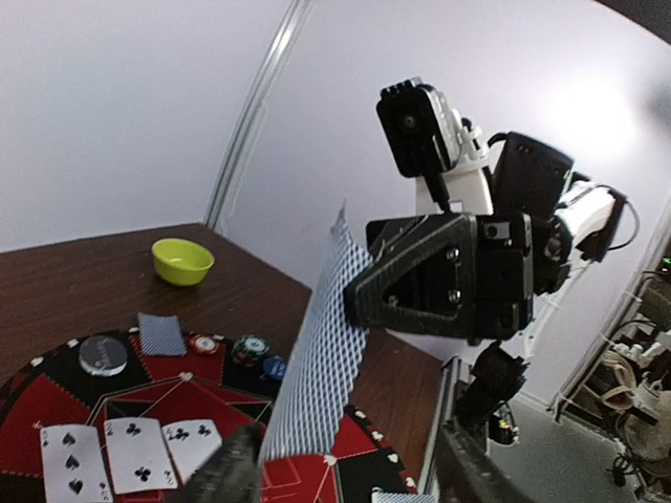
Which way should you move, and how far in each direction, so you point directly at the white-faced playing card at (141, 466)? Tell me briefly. Move 19 cm to the left and 19 cm down.
